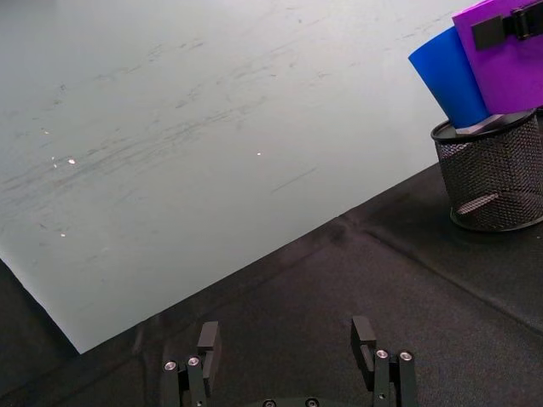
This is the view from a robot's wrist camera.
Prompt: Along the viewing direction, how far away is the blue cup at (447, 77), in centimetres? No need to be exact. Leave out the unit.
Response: 27

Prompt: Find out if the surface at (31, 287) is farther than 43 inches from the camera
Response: nope

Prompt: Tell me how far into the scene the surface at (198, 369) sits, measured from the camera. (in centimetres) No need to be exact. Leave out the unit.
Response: 14

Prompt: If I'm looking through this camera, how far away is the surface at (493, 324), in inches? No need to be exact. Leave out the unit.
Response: 10

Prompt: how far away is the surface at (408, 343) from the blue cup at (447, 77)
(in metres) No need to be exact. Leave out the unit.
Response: 0.21

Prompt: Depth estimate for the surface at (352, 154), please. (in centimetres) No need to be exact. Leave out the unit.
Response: 77

